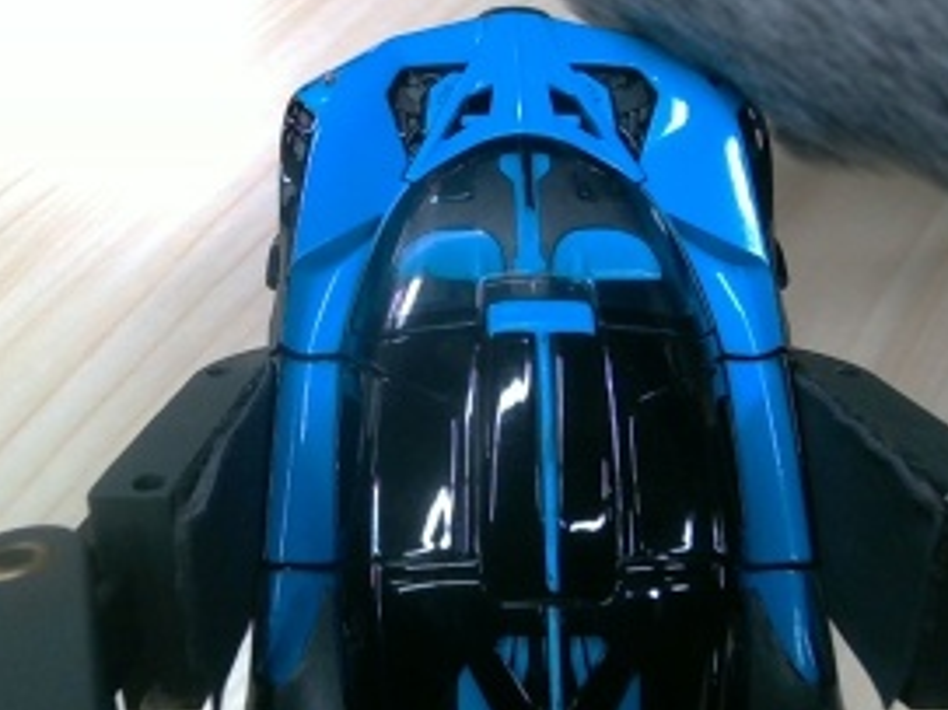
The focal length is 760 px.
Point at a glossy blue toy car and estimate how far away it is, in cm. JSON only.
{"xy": [540, 603], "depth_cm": 6.8}
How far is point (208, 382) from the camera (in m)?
0.081
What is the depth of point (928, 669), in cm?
6.4
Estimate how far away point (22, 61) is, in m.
0.216
